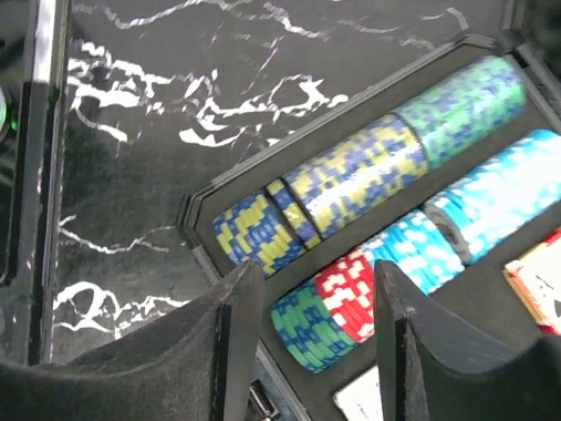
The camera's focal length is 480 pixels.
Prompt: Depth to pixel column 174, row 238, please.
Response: Close to 0.296 m.

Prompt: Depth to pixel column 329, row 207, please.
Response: Close to 0.232 m.

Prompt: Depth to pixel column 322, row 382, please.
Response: Close to 0.227 m.

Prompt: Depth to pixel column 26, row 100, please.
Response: Close to 0.314 m.

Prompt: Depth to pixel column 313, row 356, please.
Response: Close to 0.218 m.

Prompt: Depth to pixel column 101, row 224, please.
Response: Close to 0.299 m.

